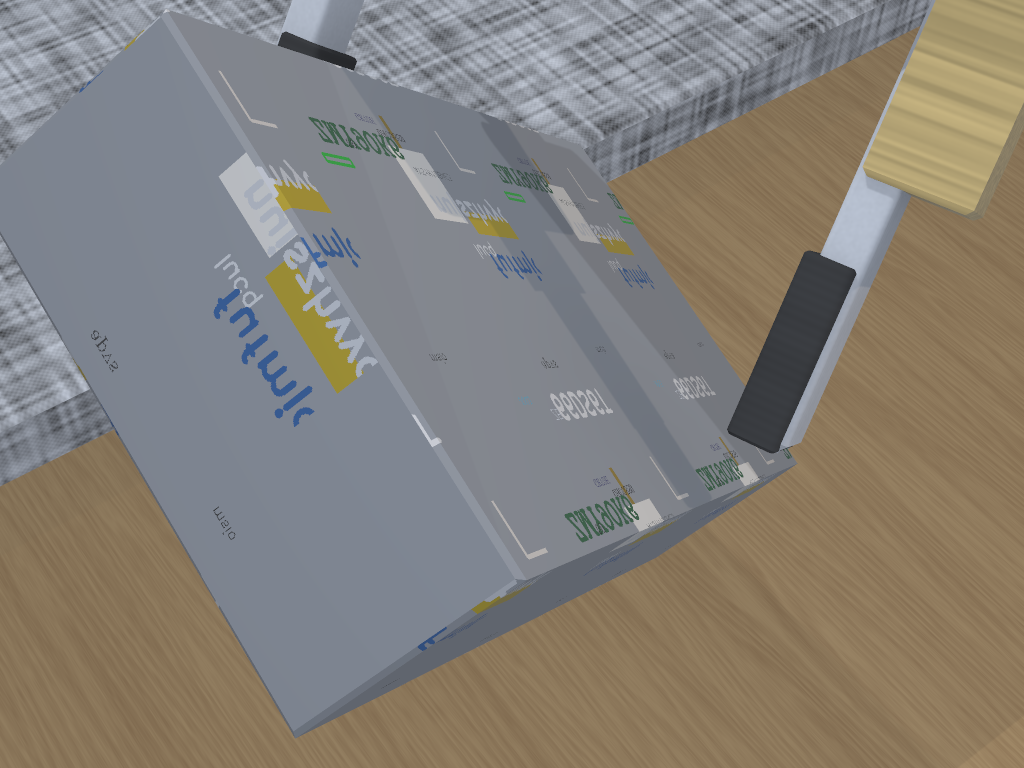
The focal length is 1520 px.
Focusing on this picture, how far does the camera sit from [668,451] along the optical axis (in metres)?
0.25

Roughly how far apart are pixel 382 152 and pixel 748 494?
0.13 metres

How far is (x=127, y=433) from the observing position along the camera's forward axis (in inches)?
7.57

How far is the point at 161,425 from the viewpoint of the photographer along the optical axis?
7.49 inches

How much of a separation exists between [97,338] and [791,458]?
0.17 m

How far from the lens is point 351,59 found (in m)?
0.27

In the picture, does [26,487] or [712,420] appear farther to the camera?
[26,487]

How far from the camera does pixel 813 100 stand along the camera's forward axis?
1.58m

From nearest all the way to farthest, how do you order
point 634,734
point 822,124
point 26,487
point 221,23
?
point 221,23, point 634,734, point 26,487, point 822,124

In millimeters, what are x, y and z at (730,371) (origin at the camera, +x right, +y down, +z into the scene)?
(46, -3, 319)

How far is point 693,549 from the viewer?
3.984ft

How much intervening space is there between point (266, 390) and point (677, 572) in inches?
40.90

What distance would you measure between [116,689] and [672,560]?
43.8 centimetres

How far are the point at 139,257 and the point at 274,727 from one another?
0.96 m

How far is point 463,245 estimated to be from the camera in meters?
0.23

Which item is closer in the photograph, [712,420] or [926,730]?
[712,420]

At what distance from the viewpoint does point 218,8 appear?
0.64m

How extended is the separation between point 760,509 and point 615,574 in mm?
972

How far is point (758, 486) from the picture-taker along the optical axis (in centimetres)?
30.8

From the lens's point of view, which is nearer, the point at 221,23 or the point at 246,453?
the point at 246,453

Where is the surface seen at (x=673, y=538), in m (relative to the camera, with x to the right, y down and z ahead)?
(0.031, 0.030, 0.295)

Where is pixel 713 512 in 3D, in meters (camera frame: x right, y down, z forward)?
(0.039, 0.025, 0.295)

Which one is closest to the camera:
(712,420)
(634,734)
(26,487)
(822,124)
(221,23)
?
(712,420)
